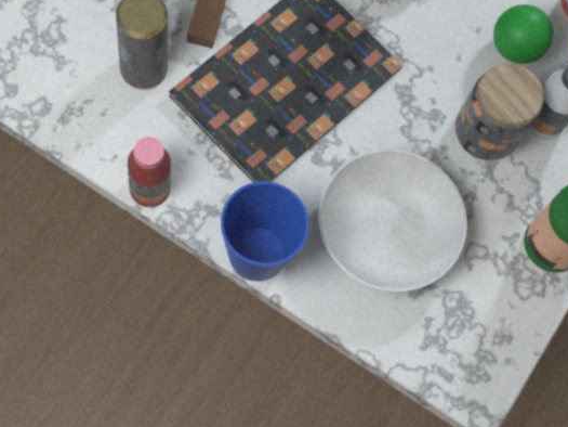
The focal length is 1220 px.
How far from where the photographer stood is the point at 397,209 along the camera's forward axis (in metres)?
1.323

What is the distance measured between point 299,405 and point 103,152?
80.2cm

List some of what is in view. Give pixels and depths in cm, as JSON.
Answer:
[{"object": "book", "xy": [285, 81], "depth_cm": 135.0}, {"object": "bottle", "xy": [563, 99], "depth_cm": 128.1}, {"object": "can", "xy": [142, 40], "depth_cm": 122.5}]

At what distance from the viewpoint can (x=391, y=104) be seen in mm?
1367

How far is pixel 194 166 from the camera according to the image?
132.1 centimetres

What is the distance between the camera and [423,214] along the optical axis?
4.345 feet

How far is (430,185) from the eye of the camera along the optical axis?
1321 mm

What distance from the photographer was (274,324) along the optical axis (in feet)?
6.650

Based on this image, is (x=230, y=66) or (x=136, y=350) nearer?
(x=230, y=66)

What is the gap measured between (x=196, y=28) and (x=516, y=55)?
1.174ft

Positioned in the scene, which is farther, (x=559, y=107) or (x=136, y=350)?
(x=136, y=350)

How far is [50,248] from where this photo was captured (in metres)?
2.032

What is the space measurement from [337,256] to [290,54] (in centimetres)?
24.3

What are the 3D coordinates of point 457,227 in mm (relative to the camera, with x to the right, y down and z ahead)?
(185, 14, 1300)

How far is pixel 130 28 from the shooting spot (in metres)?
1.219

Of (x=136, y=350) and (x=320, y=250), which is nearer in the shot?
(x=320, y=250)

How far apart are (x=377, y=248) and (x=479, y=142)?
160 millimetres

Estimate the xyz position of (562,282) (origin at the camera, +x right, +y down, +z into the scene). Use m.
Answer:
(0.300, 0.074, 1.319)
